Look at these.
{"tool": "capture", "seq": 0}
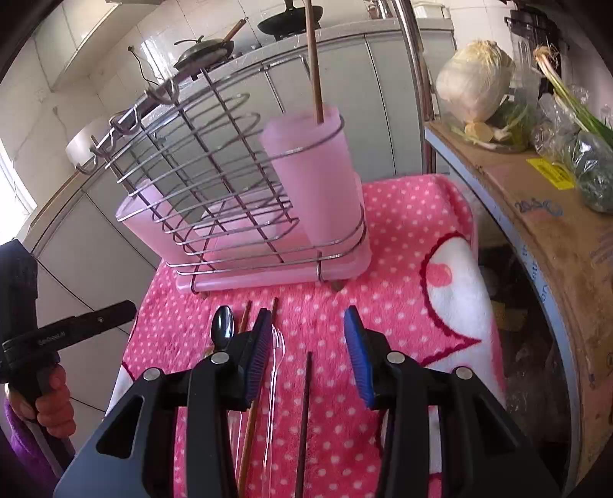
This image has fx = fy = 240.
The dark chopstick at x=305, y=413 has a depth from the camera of 0.177m.
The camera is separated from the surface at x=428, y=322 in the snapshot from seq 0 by 0.193m.
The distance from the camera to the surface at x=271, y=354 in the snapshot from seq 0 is 0.228m.
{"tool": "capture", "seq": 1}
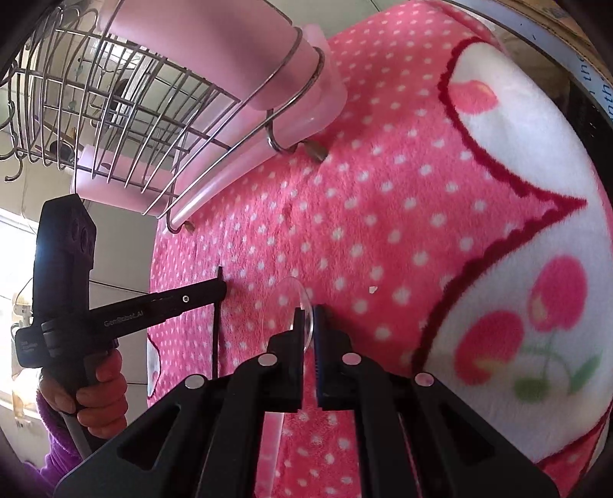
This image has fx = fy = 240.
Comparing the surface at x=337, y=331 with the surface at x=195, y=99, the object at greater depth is the surface at x=195, y=99.
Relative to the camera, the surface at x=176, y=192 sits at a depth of 0.232m.
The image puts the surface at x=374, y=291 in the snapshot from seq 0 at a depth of 0.237m.
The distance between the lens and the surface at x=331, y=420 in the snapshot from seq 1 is 0.103m.
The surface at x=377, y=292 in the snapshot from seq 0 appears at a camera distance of 0.235m.
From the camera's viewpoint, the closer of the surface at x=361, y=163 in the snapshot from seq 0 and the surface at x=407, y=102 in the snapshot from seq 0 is the surface at x=407, y=102 in the snapshot from seq 0.
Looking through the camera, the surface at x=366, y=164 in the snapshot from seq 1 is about 0.128m away.
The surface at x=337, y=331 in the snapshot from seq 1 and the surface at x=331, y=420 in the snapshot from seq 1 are 0.055m apart.
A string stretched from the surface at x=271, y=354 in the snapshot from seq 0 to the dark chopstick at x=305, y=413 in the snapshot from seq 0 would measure 0.073m.
